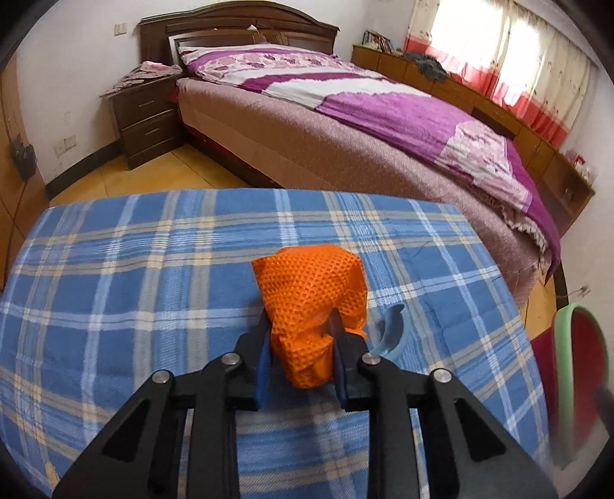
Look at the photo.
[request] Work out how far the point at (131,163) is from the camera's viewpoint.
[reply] 42.1 inches
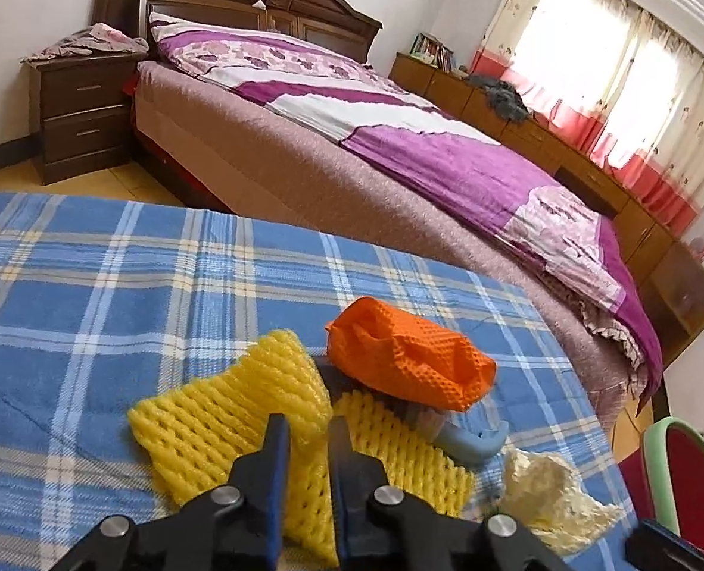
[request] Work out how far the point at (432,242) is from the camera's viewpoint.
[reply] 28.0 inches
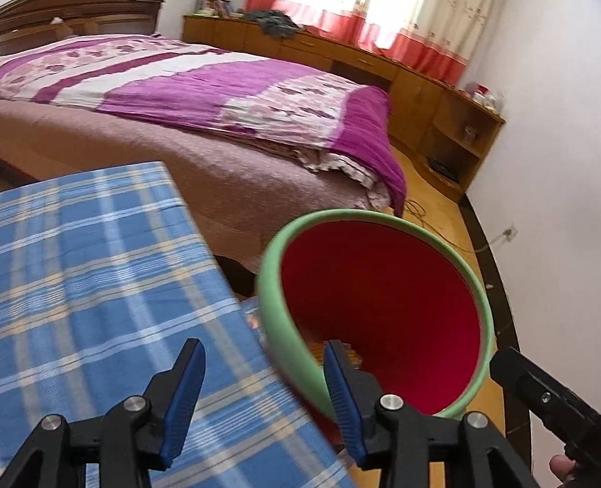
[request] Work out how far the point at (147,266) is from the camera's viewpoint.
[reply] 9.3 inches
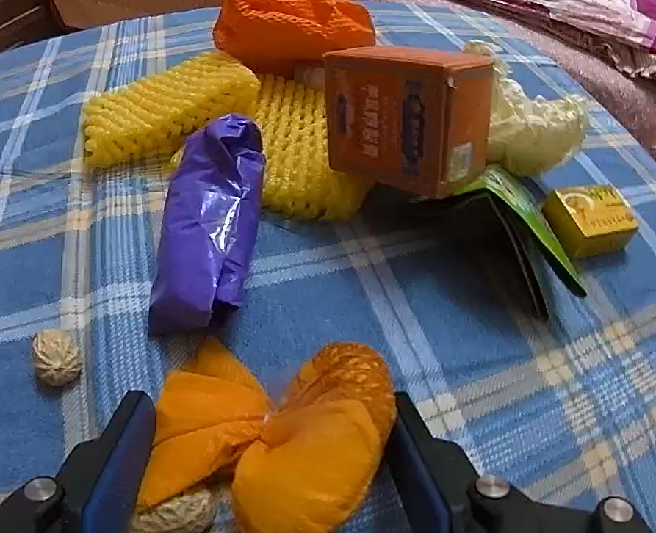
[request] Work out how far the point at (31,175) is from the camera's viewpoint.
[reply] 7.1 inches
